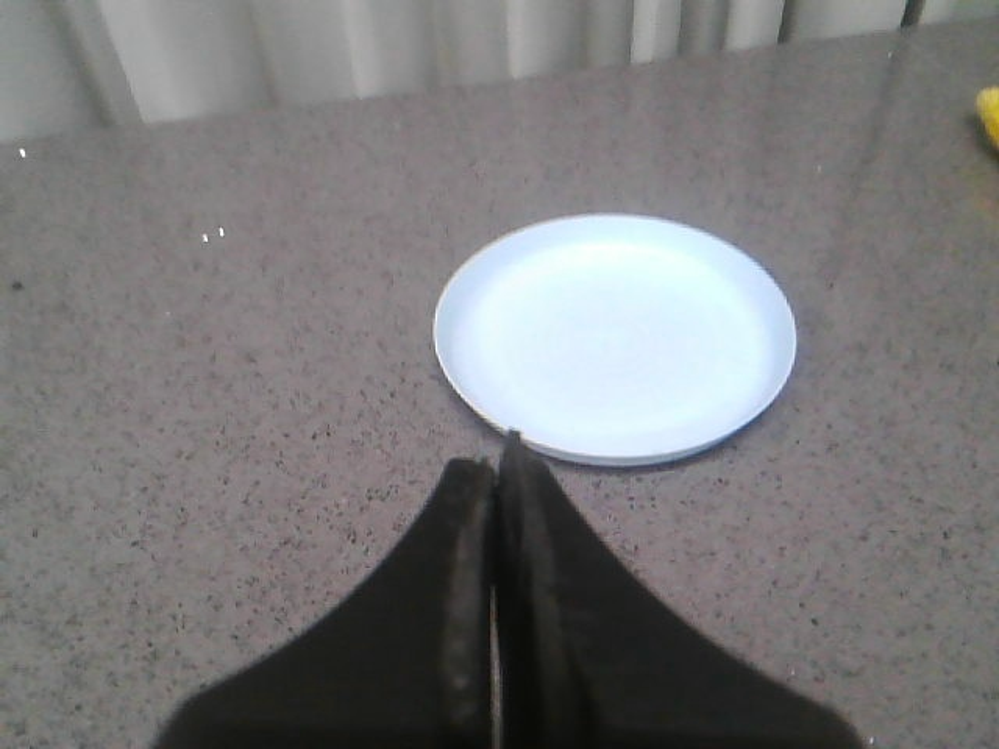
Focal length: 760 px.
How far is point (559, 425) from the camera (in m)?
0.373
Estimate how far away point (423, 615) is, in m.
0.074
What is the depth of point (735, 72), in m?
0.631
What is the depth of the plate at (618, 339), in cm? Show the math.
True size ≈ 18.0 cm
Edge pixels: (434, 340), (795, 340)
Size in the image = 795 − 434 = 361 px
Distance from the camera = focal length × true size / size in the image = 760 × 18.0 / 361 = 37.9 cm
